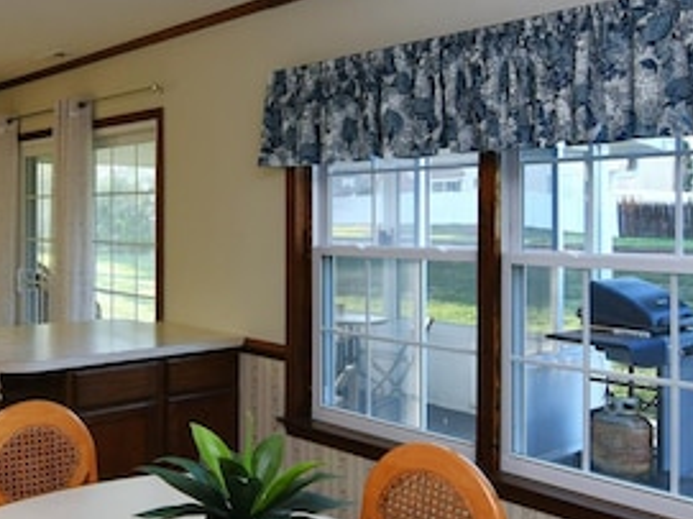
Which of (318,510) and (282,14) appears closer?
(318,510)

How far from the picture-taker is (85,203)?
450cm

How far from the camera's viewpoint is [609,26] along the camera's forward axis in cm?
243

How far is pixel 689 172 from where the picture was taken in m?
2.50

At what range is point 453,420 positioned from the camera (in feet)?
10.1

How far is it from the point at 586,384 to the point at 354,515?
3.42 ft

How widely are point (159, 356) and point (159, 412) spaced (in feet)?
0.83

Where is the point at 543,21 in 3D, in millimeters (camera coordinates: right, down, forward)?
(590, -746, 2568)

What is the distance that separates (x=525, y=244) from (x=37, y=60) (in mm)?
3233

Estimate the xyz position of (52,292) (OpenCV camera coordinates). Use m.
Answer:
(-1.83, 0.21, 4.68)

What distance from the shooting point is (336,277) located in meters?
3.41

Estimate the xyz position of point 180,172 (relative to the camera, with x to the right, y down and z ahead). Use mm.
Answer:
(-867, -450, 3978)

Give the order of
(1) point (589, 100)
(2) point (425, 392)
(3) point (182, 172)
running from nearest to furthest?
(1) point (589, 100), (2) point (425, 392), (3) point (182, 172)

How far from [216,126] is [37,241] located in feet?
7.30

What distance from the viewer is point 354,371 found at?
3405 mm

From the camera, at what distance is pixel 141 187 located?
434 cm

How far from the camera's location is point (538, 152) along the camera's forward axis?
9.24ft

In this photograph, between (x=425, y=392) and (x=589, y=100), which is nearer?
(x=589, y=100)

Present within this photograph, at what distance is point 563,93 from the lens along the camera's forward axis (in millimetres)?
2531

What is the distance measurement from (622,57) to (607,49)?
50mm

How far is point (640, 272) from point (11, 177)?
413 cm

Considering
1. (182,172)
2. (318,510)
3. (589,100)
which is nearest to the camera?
(318,510)

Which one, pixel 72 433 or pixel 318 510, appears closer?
pixel 318 510
